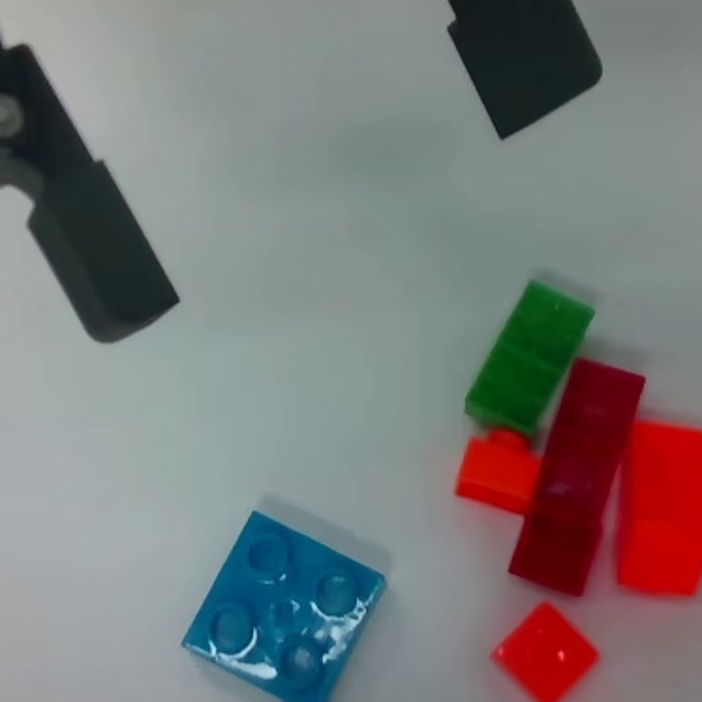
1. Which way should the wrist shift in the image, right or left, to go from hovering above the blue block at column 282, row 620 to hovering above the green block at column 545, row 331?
Right
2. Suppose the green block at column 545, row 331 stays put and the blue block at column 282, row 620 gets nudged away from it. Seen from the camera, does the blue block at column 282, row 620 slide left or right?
Left
